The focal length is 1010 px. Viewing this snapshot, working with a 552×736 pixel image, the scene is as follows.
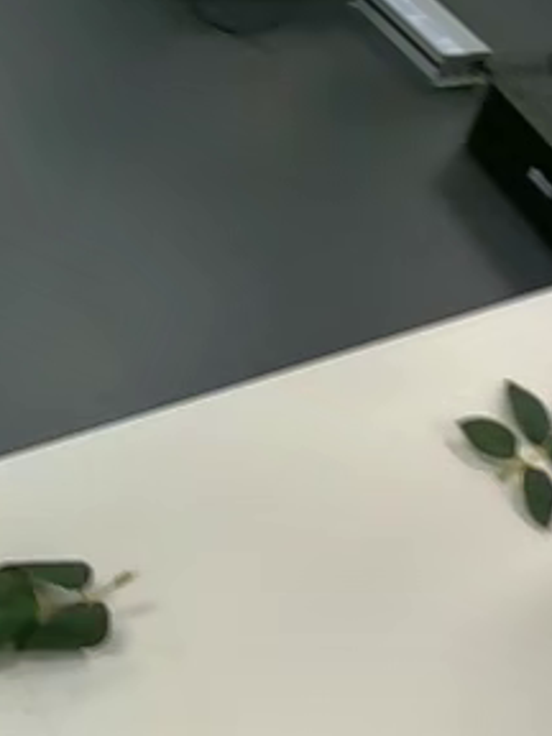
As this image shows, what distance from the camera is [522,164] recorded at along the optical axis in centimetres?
229.1

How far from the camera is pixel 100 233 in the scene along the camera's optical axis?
1881mm

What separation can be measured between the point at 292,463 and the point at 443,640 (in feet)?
0.456

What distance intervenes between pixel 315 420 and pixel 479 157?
1911mm

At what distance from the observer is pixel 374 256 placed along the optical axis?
2061mm

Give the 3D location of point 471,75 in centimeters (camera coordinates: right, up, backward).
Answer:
(52.8, 78.9, -267.0)

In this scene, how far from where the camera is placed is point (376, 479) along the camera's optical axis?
0.618 m

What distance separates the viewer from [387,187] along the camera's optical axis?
2.247 meters

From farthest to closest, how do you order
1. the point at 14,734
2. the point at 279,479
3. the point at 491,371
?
1. the point at 491,371
2. the point at 279,479
3. the point at 14,734

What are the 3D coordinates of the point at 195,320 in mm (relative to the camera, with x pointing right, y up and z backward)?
(-137, 83, -1802)

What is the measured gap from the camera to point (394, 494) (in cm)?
61.4

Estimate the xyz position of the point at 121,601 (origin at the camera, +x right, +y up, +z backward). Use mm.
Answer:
(-77, -119, -518)

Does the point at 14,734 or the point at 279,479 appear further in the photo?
the point at 279,479

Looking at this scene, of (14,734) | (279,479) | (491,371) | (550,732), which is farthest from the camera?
(491,371)

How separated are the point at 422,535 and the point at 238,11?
7.335 feet

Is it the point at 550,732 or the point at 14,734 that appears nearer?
the point at 14,734

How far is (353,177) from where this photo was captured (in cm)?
222.9

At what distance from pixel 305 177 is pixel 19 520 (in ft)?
5.653

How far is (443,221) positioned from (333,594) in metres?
1.760

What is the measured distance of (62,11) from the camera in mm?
2351

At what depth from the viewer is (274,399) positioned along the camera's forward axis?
2.112ft

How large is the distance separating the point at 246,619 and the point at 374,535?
3.94 inches
